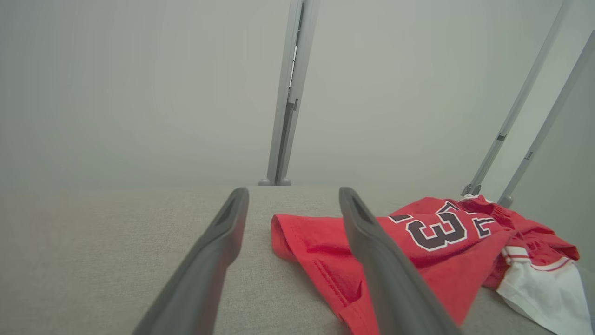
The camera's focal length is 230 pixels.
Is the surface at (122,226) nearer the camera than the surface at (242,36) is? Reply YES or NO.
YES
what is distance of the surface at (232,30) to the camera
[inches]
about 20.5 inches
Find the distance between the surface at (140,170) and the camera. [inches]
about 23.5 inches
What distance is the surface at (318,269) from the camera at? [inches]
about 8.8 inches
Is it the surface at (83,130) or the surface at (116,249) that's closer to the camera?
the surface at (116,249)
If you stretched a string from the surface at (122,226) straight to the surface at (232,30), how long would it be? [inches]
about 18.9 inches
